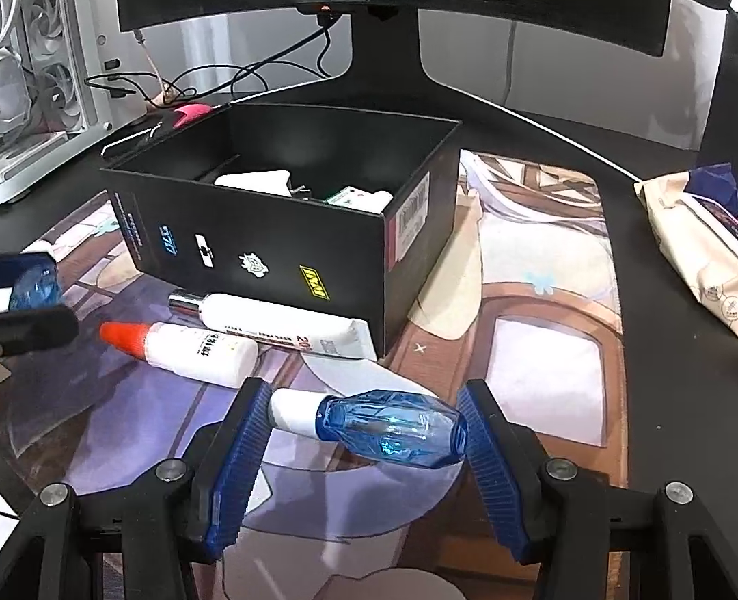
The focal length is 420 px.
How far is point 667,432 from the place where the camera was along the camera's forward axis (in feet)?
0.480

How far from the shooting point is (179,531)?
0.210ft

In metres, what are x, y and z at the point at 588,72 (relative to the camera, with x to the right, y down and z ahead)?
(0.281, -0.288, 0.424)

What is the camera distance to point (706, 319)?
0.195 meters

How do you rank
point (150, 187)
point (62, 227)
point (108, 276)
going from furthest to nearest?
point (62, 227)
point (108, 276)
point (150, 187)

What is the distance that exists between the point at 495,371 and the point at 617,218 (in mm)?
189

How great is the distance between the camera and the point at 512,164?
0.342 m

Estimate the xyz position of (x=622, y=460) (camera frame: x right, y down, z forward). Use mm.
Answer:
(102, 66, 139)

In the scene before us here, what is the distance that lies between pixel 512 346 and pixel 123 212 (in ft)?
0.725

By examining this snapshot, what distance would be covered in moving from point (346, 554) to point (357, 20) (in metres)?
0.535

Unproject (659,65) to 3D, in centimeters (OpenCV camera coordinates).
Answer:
(38.0, -30.0, 38.3)

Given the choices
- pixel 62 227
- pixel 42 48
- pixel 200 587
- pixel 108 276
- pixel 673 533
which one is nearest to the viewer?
pixel 673 533

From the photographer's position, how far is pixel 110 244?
0.268 meters

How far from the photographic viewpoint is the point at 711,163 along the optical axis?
0.306 m

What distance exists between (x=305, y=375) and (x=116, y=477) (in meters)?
0.096

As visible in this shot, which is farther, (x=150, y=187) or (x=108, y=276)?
(x=108, y=276)

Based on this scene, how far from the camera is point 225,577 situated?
0.113 meters

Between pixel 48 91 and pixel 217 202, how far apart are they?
0.548 metres

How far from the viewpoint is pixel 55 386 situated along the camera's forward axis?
0.171 metres

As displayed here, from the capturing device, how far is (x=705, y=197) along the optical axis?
0.242 metres

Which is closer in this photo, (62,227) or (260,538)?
(260,538)

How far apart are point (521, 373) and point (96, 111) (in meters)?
0.589

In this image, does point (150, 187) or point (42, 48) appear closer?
point (150, 187)
